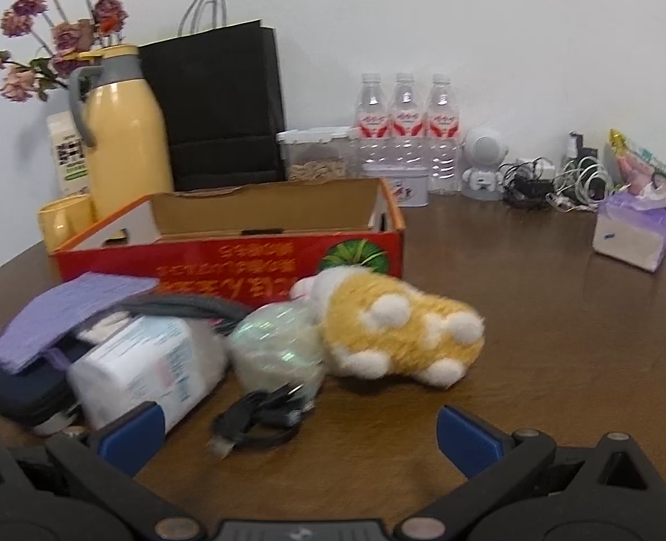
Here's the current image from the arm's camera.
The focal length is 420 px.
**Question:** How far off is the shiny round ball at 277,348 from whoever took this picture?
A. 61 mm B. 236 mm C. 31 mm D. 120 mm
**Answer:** B. 236 mm

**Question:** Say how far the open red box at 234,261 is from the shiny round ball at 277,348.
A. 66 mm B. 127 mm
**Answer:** B. 127 mm

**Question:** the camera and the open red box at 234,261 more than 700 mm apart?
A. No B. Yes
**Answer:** A. No

